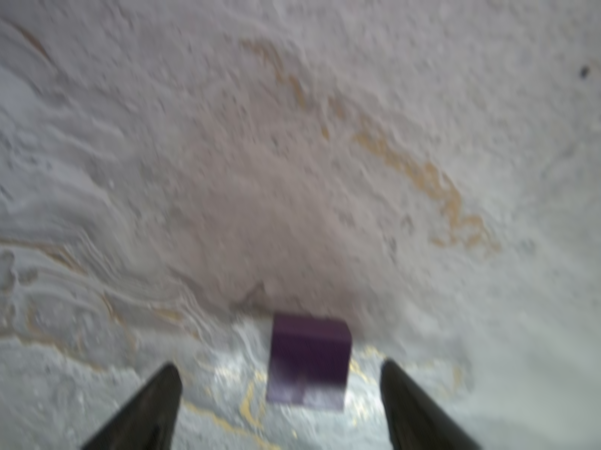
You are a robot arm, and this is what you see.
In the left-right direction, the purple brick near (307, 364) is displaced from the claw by 1.0 centimeters right.
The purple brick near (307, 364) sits 9.2 centimeters from the camera.
